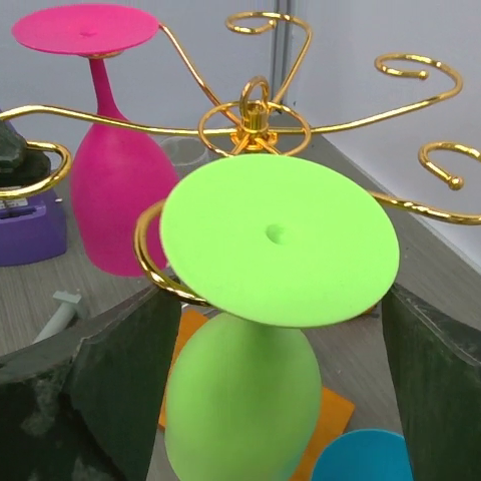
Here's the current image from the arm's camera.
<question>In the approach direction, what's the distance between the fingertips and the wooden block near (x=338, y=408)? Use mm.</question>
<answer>~65 millimeters</answer>
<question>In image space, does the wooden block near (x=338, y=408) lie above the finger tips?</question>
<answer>no</answer>
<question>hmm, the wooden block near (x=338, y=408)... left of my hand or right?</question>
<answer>right</answer>
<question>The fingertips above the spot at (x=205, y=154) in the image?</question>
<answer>no</answer>
